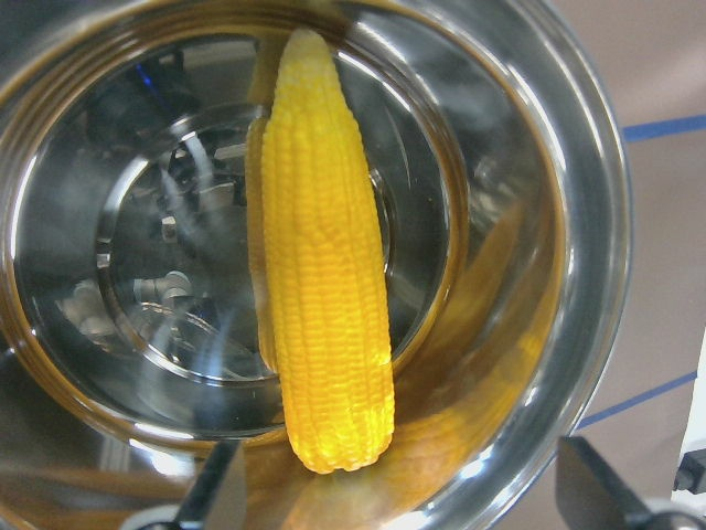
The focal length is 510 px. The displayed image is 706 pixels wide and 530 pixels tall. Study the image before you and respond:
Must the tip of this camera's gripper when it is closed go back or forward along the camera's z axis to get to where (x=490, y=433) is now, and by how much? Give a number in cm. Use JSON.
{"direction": "forward", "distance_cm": 5.5}

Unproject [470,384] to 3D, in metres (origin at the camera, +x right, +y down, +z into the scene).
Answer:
(0.051, 0.055, 0.232)

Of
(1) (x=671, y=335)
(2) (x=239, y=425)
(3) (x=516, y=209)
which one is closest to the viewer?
(3) (x=516, y=209)

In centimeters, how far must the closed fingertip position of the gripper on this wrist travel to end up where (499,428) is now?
7.2

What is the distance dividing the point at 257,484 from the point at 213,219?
12.0 centimetres

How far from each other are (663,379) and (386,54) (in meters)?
0.41

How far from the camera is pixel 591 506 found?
0.12 metres

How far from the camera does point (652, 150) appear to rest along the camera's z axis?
0.35m

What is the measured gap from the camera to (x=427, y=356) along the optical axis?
25.5 centimetres

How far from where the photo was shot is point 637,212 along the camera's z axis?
1.200 ft

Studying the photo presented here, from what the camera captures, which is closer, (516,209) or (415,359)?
(516,209)

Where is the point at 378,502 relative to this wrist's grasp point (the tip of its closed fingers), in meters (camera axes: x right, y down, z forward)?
(-0.003, 0.043, 0.057)

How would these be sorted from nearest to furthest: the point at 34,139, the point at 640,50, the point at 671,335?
the point at 34,139 → the point at 640,50 → the point at 671,335

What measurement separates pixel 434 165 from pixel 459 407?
10.9 centimetres

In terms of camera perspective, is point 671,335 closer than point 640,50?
No

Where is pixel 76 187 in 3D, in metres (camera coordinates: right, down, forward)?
(-0.108, -0.030, 0.196)

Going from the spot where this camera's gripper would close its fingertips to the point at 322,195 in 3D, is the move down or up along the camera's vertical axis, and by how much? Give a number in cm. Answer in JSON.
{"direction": "up", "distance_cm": 8.3}

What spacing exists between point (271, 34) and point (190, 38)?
0.095 feet

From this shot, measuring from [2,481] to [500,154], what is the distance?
0.20 meters

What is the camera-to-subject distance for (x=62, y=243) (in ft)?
0.66

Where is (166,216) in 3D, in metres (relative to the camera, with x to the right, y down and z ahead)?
(-0.081, -0.020, 0.216)

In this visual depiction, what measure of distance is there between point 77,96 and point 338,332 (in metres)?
0.12

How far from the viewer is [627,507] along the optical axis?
0.361 feet

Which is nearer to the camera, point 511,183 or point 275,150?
point 275,150

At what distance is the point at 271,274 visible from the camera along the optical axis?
7.90 inches

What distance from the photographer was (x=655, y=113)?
34.0cm

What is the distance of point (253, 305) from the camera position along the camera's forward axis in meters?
0.24
